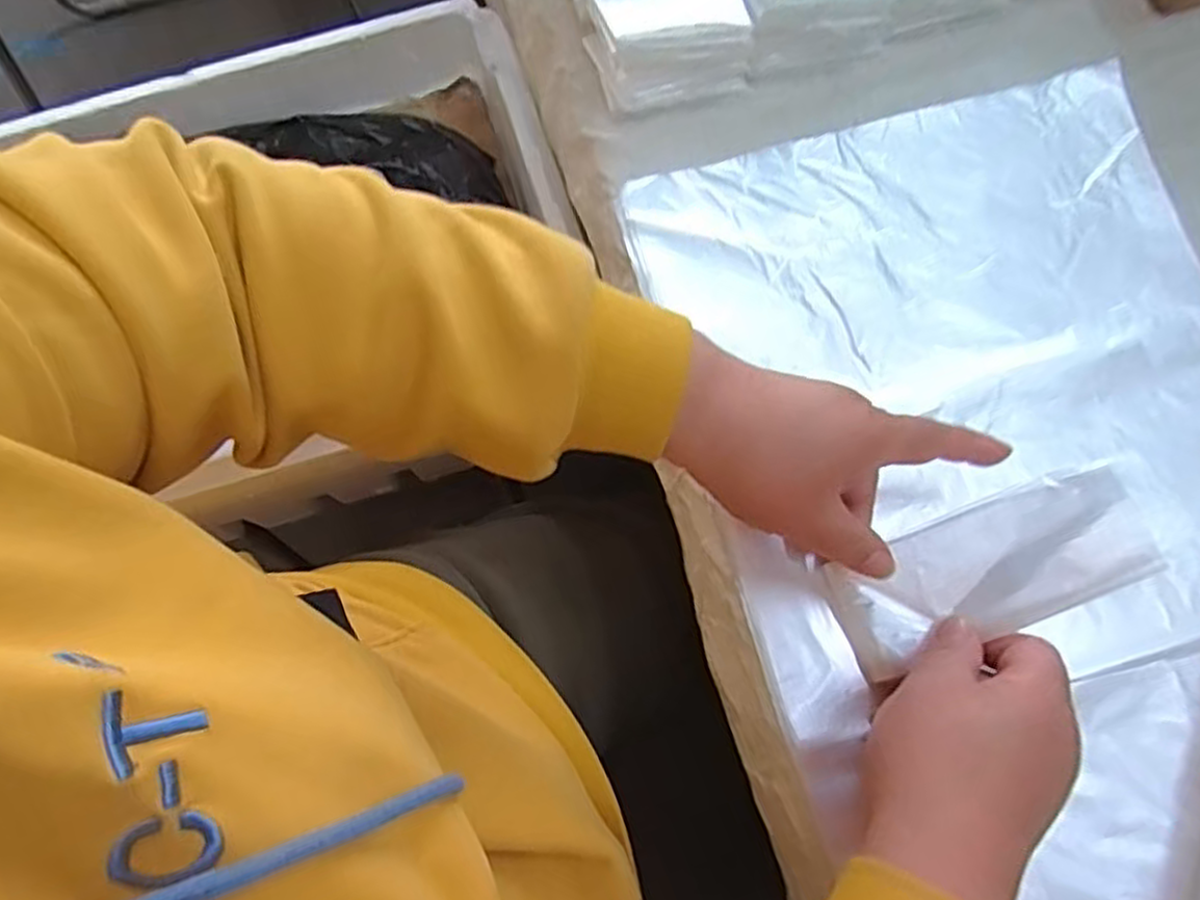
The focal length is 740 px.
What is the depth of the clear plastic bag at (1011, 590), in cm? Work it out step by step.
Edge pixels: (844, 635), (1135, 507)
Actual size ≈ 14.6 cm
Size in the image = √((1135 − 844)² + (635 − 507)²) = 318 px
Distance = focal length × actual size ÷ size in the image = 740 × 14.6 ÷ 318 = 34.0 cm
